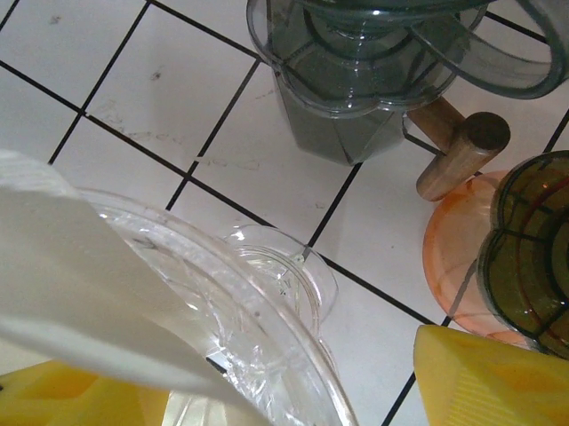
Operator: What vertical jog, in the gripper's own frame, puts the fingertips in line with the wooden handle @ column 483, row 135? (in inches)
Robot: up 1.5
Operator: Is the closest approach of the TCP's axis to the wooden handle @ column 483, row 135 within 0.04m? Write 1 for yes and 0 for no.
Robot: 0
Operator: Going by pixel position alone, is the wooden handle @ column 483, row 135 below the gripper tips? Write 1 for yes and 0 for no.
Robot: 0
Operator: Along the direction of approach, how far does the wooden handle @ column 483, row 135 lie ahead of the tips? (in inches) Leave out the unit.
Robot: 2.8
